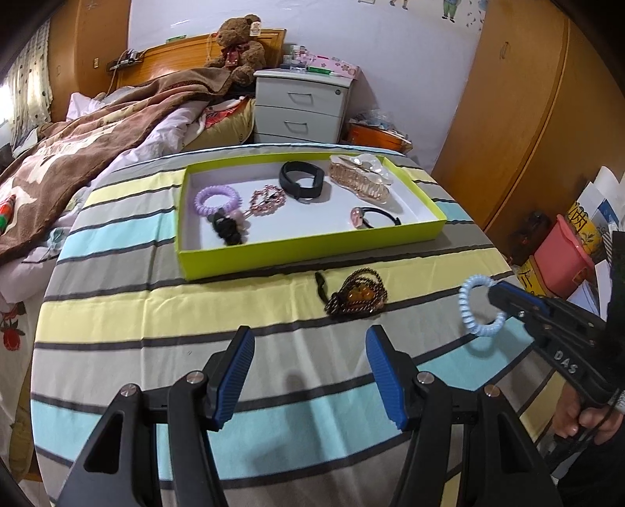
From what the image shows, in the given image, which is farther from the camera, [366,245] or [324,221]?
[324,221]

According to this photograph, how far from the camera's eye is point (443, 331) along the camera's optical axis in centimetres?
18.4

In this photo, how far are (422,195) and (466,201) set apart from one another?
774mm

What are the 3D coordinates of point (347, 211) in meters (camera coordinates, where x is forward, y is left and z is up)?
(0.264, -0.043, 0.064)

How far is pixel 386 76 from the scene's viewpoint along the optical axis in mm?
966

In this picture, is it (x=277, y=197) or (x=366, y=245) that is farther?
(x=277, y=197)

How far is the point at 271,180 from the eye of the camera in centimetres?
28.5

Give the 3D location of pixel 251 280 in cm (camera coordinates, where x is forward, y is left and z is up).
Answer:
(19.1, 4.6, -1.0)

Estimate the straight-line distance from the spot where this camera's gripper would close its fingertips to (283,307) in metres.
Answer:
0.05

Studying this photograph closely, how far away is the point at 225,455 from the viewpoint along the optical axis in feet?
0.35

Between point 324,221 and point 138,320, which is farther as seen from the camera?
point 324,221

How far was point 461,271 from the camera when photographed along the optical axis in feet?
0.78

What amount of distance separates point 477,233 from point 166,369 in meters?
0.41

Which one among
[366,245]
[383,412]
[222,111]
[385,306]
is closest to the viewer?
[383,412]

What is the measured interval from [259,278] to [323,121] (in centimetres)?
93.1

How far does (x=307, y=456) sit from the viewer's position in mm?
114

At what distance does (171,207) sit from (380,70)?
4.497ft

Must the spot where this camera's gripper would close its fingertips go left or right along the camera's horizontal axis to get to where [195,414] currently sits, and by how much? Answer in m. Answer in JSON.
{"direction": "left", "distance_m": 0.034}

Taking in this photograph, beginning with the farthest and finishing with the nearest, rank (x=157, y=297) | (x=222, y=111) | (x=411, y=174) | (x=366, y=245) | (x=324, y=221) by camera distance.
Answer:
(x=222, y=111) → (x=411, y=174) → (x=324, y=221) → (x=366, y=245) → (x=157, y=297)

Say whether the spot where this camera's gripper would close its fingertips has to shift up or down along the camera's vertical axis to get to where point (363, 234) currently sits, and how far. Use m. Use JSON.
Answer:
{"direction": "up", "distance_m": 0.064}

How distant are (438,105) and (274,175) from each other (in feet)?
4.44

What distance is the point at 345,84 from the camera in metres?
0.73

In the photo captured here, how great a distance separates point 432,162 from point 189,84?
1433 millimetres

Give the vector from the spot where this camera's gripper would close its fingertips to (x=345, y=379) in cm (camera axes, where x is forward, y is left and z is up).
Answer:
(2.0, -2.5, -4.1)

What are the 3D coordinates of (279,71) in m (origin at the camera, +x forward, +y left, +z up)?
(0.752, 0.122, 0.824)

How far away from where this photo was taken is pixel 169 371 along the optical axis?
0.13 meters

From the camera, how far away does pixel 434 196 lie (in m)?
0.34
